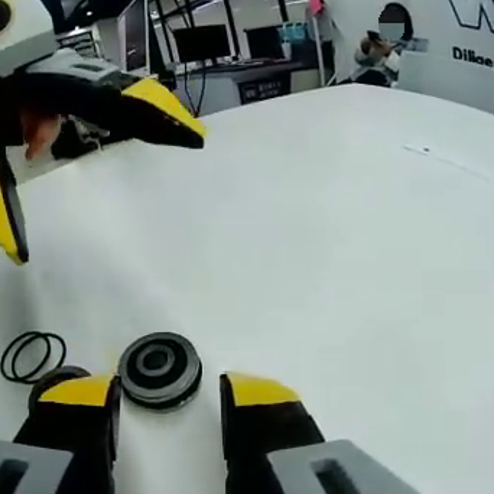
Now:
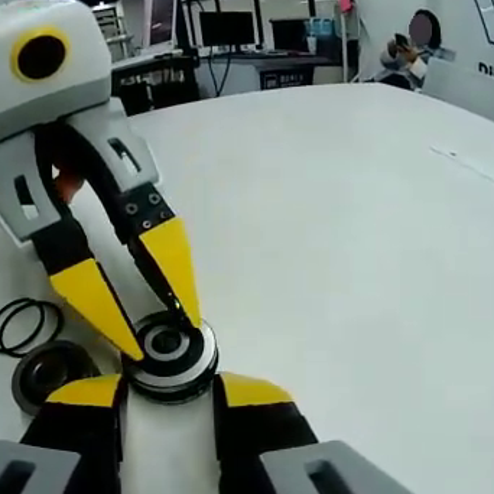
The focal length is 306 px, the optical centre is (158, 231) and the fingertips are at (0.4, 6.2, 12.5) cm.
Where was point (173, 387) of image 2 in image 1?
[163, 397]
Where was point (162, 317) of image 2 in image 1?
[152, 337]
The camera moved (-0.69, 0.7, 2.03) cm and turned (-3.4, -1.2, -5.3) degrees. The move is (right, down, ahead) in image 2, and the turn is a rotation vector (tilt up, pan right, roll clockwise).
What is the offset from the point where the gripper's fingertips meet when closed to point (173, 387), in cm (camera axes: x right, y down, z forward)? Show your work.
Match in image 1: (163, 397)
Lens distortion: too large to triangulate
Depth by eye ≈ 10.9 cm
Right of the camera ≈ 0.6 cm
Down from the camera ≈ 6.1 cm
From the fingertips = (right, down, depth) − fingertips = (0.6, 6.1, 10.9) − (0.4, 6.2, 12.5) = (0.2, -0.1, -1.6) cm
Would the fingertips close on that exact spot? yes
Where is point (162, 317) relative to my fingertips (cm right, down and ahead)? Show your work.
Match in image 1: (152, 337)
Lens distortion: too large to triangulate
Depth by eye ≈ 13.5 cm
Right of the camera = (x − centre x) × depth ÷ focal length = (162 − 158) × 13.5 ÷ 306 = 0.2 cm
Down from the camera = (y − centre y) × depth ÷ focal length = (317 − 231) × 13.5 ÷ 306 = 3.8 cm
From the fingertips = (right, down, depth) − fingertips = (0.2, 3.8, 13.5) − (0.4, 6.2, 12.5) = (-0.2, -2.4, 1.0) cm
Would the fingertips close on that exact spot? no
